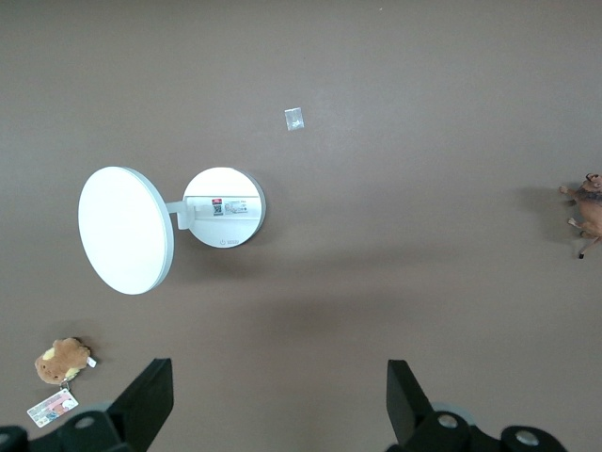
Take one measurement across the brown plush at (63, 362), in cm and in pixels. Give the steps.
Real span ≈ 6.1 cm
Edges: (50, 348), (76, 375)
Span in pixels = sqrt((76 - 50)^2 + (375 - 348)^2) = 37 px
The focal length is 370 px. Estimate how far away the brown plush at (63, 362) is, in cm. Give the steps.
Distance = focal length * real span / span in pixels = 370 * 6.1 / 37 = 61.0 cm
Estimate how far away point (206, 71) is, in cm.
53.7
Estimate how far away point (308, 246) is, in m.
0.563
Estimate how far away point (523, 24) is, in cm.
50.1
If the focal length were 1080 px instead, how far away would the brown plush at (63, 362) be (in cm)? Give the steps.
Distance = focal length * real span / span in pixels = 1080 * 6.1 / 37 = 178.1 cm
